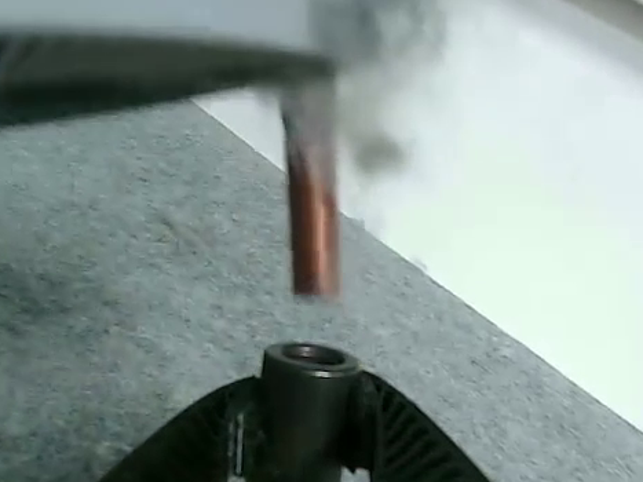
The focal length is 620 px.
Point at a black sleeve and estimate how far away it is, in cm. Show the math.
Location: (296, 445)
Endpoints: (236, 435), (341, 453)
Size in pixels = sqrt((341 - 236)^2 + (453 - 435)^2) = 107 px
True size: about 2.1 cm
Depth = focal length * true size / size in pixels = 620 * 2.1 / 107 = 12.2 cm
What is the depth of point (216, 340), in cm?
31.9
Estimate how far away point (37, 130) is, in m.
0.419
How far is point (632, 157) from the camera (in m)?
0.402
